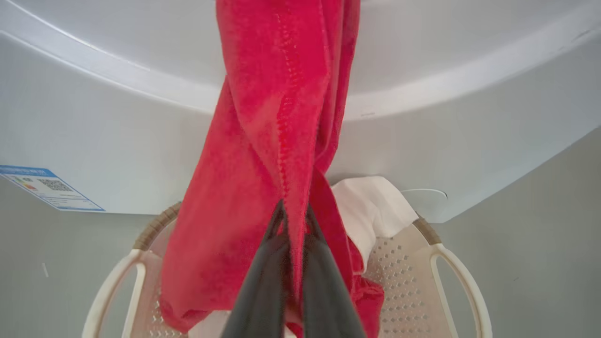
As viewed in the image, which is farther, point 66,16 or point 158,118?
point 158,118

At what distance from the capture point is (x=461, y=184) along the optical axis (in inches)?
10.86

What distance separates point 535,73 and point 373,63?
0.109m

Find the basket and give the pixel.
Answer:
(450,267)

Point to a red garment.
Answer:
[263, 141]

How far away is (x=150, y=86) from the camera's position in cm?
16.2

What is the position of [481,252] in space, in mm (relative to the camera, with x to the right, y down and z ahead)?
(295, 144, 364)

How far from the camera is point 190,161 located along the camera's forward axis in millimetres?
221

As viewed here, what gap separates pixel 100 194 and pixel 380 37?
34.6 cm

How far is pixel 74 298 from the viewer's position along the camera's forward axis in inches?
10.50

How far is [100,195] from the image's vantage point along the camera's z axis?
277mm

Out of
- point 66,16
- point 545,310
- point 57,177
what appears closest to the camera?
point 66,16

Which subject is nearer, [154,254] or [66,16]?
[66,16]

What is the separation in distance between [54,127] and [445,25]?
0.296 metres

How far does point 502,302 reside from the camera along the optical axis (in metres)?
0.319

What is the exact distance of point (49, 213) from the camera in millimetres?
320

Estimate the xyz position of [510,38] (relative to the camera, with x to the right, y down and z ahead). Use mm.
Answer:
(129, -78, 134)

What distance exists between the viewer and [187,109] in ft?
0.557

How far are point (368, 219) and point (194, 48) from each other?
0.704 feet
